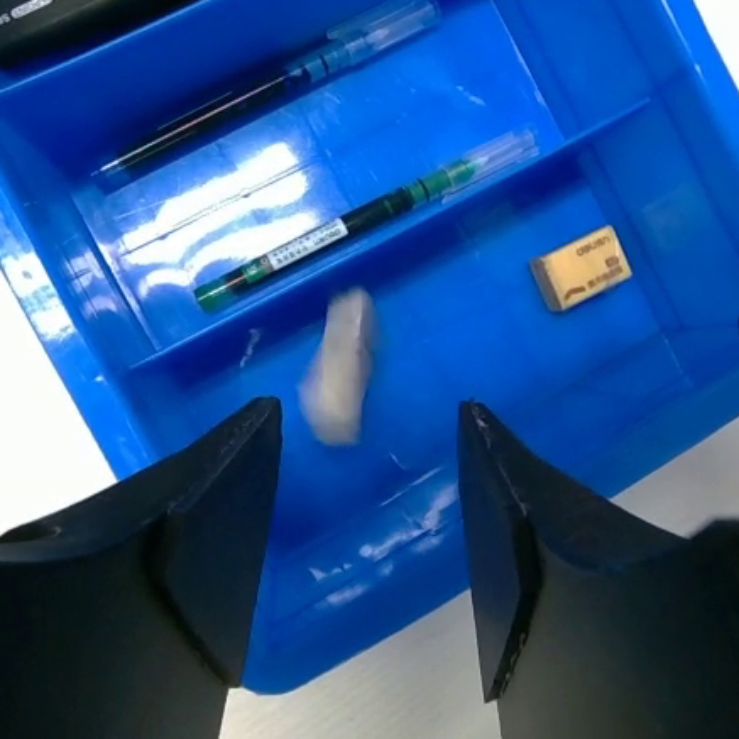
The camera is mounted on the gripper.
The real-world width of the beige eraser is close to 0.9 in.
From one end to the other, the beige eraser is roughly 1.3 in.
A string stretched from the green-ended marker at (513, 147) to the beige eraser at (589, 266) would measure 2.1 in.
